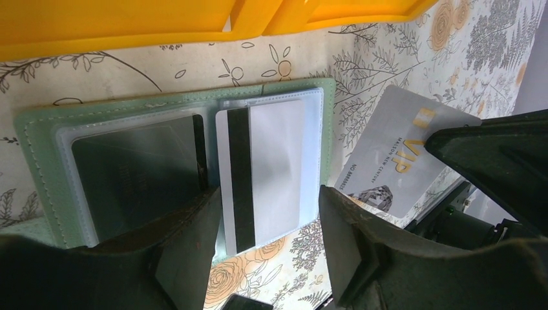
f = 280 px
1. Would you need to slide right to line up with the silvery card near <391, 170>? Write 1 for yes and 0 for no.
1
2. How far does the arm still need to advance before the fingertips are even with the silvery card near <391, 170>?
2.8 centimetres
